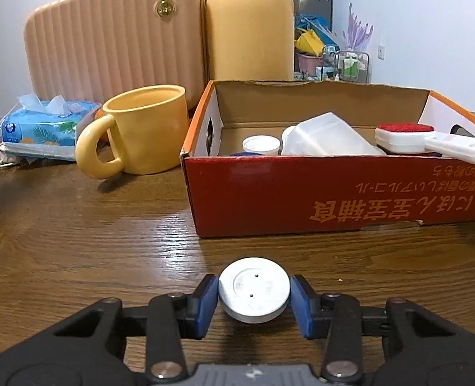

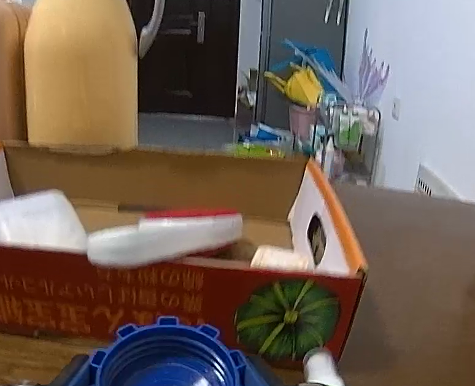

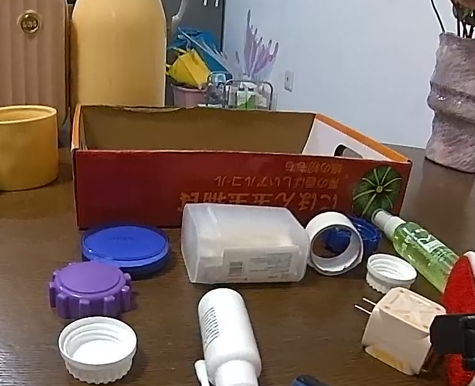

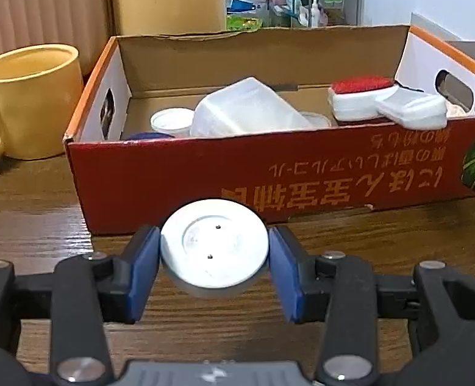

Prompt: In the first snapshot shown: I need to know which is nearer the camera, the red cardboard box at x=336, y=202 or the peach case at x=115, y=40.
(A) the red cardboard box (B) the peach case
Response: A

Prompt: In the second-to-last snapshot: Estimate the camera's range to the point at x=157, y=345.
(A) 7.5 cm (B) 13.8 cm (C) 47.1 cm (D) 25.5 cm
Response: D

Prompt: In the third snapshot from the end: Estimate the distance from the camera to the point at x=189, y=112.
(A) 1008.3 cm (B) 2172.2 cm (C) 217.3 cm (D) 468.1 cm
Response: D

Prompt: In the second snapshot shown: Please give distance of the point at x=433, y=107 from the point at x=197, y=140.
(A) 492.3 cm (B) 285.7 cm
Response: B

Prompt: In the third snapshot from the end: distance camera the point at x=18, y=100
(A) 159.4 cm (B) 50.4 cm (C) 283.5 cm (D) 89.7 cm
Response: B

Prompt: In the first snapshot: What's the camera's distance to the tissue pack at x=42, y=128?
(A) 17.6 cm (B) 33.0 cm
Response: B

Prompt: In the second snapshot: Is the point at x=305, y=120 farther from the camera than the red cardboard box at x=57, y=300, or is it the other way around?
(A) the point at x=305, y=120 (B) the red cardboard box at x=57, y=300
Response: A

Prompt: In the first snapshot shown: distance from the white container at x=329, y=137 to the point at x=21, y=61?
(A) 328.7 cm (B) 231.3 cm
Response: A

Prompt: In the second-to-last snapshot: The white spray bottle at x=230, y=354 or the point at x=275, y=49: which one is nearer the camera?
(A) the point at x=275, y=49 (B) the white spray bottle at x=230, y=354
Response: B

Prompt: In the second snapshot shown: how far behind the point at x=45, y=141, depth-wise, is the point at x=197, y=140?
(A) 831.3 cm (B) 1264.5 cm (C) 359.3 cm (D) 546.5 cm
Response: C

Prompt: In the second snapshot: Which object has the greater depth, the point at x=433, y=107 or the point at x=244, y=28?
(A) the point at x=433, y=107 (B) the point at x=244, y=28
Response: B

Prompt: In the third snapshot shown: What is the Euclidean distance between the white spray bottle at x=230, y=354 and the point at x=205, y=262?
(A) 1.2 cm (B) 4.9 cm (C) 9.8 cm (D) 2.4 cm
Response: C

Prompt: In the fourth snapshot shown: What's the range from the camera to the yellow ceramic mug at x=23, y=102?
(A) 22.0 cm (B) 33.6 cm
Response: B

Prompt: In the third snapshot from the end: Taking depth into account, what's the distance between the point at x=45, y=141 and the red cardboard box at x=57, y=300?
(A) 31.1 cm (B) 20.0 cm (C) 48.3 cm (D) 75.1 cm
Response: A

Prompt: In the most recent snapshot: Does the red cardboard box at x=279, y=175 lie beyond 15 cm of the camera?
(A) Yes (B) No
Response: A

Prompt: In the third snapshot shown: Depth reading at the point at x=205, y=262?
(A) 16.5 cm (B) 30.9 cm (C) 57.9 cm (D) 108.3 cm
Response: B

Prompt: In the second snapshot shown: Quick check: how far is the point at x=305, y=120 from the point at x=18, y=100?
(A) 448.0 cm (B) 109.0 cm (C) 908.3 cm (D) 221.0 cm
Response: D

